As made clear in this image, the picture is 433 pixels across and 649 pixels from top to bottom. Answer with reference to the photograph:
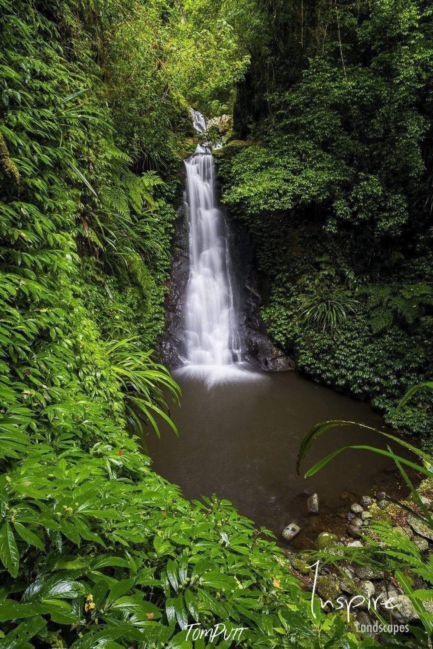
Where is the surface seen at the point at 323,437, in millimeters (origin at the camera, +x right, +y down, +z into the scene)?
(1802, 1915, 4910)

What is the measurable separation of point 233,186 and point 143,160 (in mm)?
2285

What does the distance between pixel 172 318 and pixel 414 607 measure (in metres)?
7.01

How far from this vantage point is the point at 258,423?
5.13m

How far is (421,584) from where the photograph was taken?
8.89ft

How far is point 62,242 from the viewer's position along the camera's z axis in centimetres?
236

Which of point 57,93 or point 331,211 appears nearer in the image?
point 57,93

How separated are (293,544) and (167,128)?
8616mm

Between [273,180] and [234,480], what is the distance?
6005mm

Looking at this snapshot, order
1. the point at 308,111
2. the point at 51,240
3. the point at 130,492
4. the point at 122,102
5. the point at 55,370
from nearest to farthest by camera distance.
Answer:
the point at 130,492 < the point at 55,370 < the point at 51,240 < the point at 122,102 < the point at 308,111

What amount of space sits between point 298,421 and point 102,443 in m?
4.35

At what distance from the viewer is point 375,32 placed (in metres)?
5.86

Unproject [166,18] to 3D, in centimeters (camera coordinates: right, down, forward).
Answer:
(-102, -623, 593)

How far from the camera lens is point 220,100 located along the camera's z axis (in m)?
12.5

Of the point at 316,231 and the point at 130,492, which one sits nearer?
the point at 130,492

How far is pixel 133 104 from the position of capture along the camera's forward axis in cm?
534

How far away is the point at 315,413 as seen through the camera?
5.50m

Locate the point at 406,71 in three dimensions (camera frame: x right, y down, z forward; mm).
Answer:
(3427, -4562, 5238)

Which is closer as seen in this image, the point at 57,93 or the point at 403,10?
the point at 57,93

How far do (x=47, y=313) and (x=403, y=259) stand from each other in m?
7.42

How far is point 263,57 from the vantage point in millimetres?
7719

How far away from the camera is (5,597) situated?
2.28ft

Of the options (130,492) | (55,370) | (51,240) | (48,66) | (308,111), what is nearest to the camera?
(130,492)
